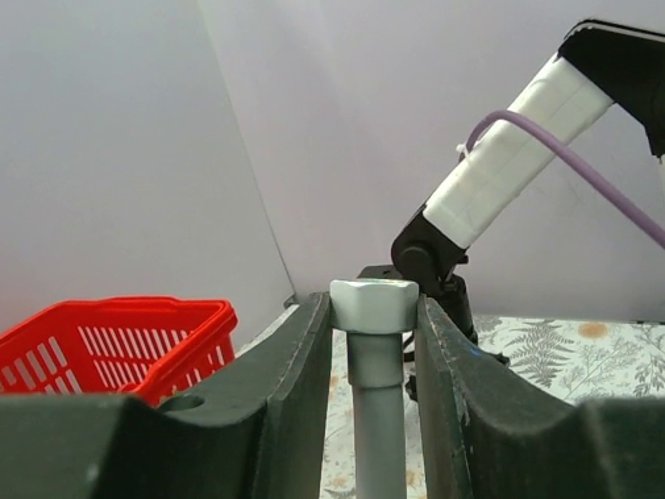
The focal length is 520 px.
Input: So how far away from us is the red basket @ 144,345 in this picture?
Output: approx. 24.5 inches
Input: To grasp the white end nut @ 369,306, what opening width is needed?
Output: approx. 0.5 inches
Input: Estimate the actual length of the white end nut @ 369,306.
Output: approx. 0.8 inches
